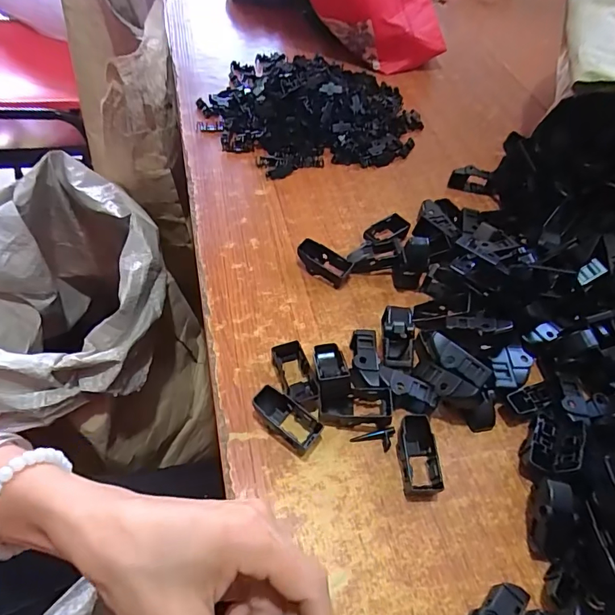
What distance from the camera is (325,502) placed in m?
0.29

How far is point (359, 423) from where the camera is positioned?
0.32 m

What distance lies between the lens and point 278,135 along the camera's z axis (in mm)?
490

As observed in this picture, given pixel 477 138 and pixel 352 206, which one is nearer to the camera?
pixel 352 206

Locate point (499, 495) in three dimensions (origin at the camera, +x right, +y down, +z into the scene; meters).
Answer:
(0.131, 0.128, 0.301)

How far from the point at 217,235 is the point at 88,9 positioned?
58.5 centimetres

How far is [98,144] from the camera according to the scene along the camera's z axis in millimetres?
830

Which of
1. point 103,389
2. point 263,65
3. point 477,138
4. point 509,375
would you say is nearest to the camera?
point 509,375

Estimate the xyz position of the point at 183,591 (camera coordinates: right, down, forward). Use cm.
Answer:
(-5.1, 11.8, 18.2)

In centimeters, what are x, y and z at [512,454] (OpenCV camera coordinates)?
(14.8, 10.7, 31.8)

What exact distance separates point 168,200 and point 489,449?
53.4cm

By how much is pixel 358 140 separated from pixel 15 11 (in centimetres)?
88.6

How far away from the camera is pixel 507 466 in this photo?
0.31 m

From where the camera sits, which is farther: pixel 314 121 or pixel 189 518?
pixel 314 121

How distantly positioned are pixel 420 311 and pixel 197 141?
0.31m

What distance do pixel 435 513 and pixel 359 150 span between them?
1.233ft

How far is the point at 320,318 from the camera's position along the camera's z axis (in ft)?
1.22

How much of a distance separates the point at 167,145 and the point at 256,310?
1.140 ft

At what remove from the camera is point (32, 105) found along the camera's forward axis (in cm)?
79.7

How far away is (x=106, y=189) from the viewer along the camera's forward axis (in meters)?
0.59

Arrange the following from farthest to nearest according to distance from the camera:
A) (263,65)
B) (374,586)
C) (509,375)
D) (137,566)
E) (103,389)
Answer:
(263,65)
(103,389)
(509,375)
(374,586)
(137,566)

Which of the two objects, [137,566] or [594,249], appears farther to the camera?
[594,249]

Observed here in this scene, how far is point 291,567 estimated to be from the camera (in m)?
0.19
